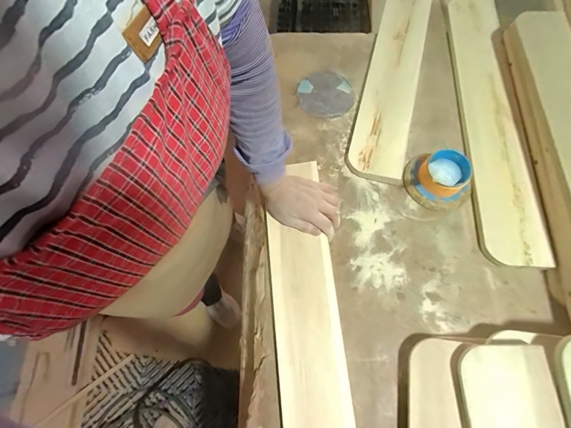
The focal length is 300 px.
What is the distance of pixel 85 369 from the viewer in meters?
1.172

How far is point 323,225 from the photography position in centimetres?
48.5

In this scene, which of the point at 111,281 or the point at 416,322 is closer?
the point at 111,281

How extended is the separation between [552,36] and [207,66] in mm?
687

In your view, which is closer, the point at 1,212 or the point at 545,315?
the point at 1,212

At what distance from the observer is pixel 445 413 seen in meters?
0.405

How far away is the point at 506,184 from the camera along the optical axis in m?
0.530

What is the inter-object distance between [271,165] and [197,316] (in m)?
0.970

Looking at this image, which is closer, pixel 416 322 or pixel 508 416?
pixel 508 416

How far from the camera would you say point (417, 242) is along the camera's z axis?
0.515m

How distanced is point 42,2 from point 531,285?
0.648 m

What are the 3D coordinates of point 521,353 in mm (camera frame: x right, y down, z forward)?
(301, 177, 386)

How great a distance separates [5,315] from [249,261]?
42.7cm

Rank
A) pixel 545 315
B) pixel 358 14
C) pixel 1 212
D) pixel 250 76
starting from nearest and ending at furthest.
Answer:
pixel 1 212
pixel 250 76
pixel 545 315
pixel 358 14

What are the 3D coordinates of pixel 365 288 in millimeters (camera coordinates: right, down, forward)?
(132, 121, 496)

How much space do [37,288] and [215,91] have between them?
17.6 cm

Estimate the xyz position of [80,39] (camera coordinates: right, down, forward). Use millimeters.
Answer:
(-101, -86, 150)

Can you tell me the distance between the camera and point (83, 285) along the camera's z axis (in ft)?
0.630

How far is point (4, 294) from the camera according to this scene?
15.2 cm

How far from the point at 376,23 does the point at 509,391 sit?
1.575 metres

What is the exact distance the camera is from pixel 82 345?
1205 mm

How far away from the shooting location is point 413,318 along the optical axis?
0.476 m

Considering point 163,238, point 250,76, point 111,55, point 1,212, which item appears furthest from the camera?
point 250,76
